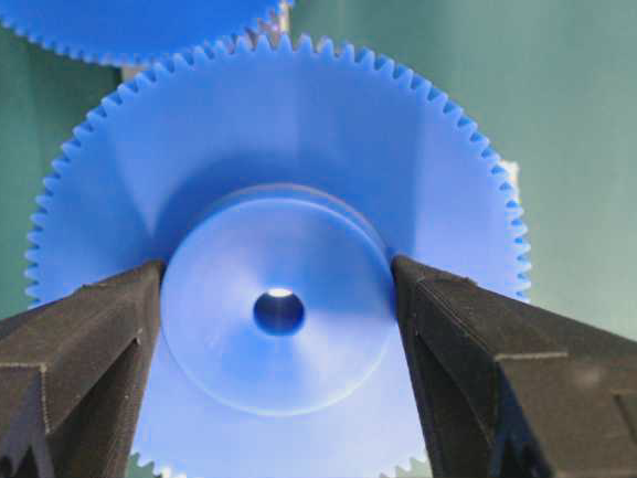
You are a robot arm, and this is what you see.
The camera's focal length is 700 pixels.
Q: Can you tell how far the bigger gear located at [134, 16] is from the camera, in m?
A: 0.230 m
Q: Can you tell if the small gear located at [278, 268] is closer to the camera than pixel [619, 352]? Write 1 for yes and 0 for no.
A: 0
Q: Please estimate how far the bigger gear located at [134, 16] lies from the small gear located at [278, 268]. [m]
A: 0.121 m
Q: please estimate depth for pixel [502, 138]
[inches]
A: 11.4 in
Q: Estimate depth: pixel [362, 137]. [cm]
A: 16.0 cm
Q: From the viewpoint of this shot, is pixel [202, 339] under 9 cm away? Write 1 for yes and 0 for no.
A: 0
